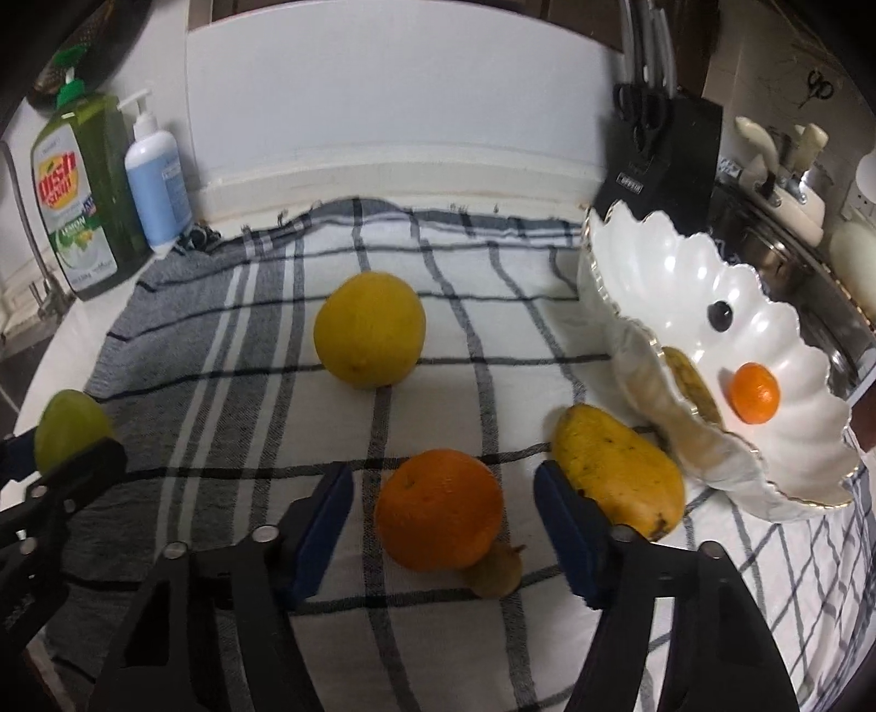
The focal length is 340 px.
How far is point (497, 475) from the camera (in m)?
0.151
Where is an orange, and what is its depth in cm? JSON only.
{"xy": [438, 510], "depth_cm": 10.1}
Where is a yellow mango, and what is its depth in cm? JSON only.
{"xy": [619, 477], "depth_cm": 11.9}
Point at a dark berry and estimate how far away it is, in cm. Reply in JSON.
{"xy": [719, 316], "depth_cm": 23.6}
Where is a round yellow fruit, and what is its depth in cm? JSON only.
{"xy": [370, 329], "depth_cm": 14.2}
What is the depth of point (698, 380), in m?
0.150
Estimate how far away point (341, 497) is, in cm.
9.8
